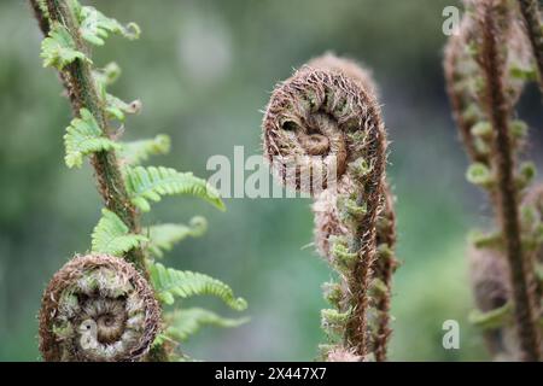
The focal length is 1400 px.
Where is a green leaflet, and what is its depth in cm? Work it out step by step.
Location: (190, 286)
Edge pixels: (151, 276), (246, 302)
Size in pixels = sqrt((246 - 151)^2 + (302 - 276)^2) = 98 px
Real size: about 3.0 cm
Distance from the camera = focal length * real size / size in pixels = 1400 * 3.0 / 98 = 42.9 cm
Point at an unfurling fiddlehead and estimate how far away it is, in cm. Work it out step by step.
Location: (343, 192)
Edge pixels: (314, 59), (377, 358)
Size in pixels = sqrt((377 - 314)^2 + (358 - 59)^2) = 306 px
Real size: about 8.6 cm
Distance from the camera = focal length * real size / size in pixels = 1400 * 8.6 / 306 = 39.3 cm
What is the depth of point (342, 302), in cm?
40.1
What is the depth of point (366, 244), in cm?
39.5
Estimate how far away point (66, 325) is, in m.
0.372
